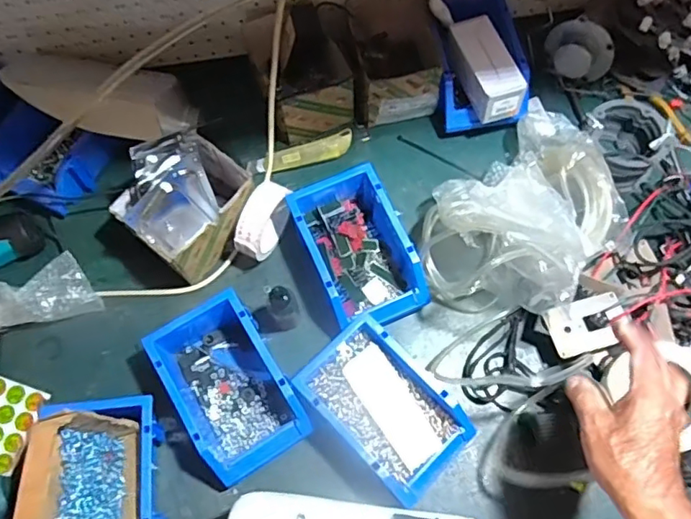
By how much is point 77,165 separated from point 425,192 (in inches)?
17.54

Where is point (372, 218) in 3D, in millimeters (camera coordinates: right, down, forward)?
(35, -53, 723)

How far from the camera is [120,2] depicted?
704 millimetres

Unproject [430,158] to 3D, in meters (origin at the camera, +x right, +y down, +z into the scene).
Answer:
(0.116, -0.138, 0.770)

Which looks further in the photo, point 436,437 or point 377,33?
point 377,33

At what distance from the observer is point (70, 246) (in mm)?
704

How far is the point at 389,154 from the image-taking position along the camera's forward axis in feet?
2.554

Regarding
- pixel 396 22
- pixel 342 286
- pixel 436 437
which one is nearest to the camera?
pixel 436 437

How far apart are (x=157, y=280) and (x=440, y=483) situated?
42.7cm

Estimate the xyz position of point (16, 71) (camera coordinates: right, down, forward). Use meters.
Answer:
(-0.410, -0.235, 0.699)

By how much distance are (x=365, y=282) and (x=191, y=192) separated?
0.234 m

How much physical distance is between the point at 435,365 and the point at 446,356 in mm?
18

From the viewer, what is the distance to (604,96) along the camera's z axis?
31.46 inches

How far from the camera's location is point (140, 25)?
29.09 inches

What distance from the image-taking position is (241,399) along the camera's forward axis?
0.660 m

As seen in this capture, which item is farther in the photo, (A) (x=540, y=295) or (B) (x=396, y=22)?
(B) (x=396, y=22)

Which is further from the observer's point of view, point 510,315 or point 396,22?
point 396,22

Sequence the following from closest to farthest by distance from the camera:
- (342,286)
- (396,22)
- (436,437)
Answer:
(436,437) < (342,286) < (396,22)

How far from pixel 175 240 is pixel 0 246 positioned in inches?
8.98

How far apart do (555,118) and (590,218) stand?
15.3cm

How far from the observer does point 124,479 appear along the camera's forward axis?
589mm

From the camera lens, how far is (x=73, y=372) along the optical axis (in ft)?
2.227

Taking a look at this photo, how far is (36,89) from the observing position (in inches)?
27.34
